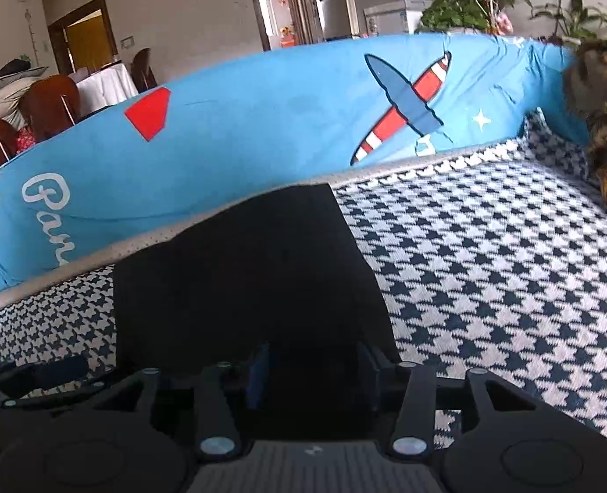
Compute the depth of the spot at pixel (82, 47) in camera coordinates. Answer in a sentence. Answer: It's about 2839mm away.
Could you estimate how far the spot at pixel (309, 151) is from the camera? Tell me briefly. Answer: Maybe 375mm.
Is the spot at pixel (437, 265) located more distant from the camera compared to the spot at pixel (348, 148)? Answer yes or no. Answer: no
